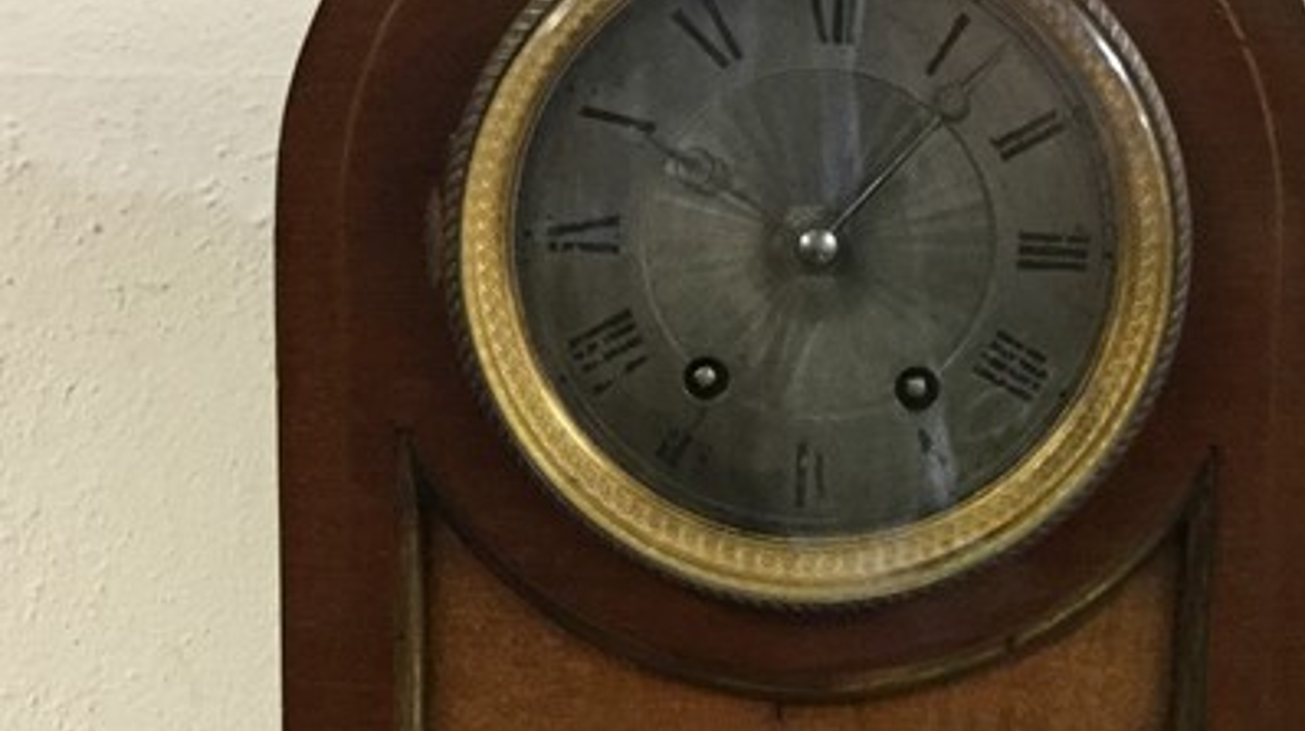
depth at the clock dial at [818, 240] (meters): 0.864
